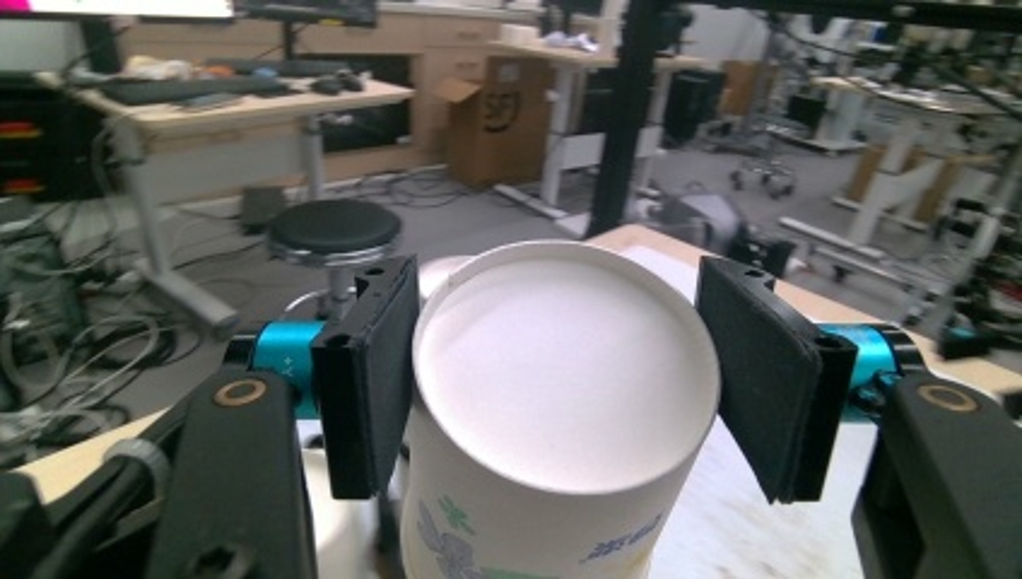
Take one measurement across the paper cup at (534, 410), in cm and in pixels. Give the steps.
Real span ≈ 4.9 cm
Opposite edges: (413, 410), (714, 410)
Span in the image = 714 - 413 = 301 px
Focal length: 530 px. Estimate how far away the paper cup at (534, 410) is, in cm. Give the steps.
Distance = focal length · real span / span in the image = 530 · 4.9 / 301 = 8.6 cm
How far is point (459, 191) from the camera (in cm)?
277.3
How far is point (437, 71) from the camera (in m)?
2.826
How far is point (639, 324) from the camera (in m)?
0.095
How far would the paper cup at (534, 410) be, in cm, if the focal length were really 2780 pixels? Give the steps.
Distance = focal length · real span / span in the image = 2780 · 4.9 / 301 = 45.3 cm
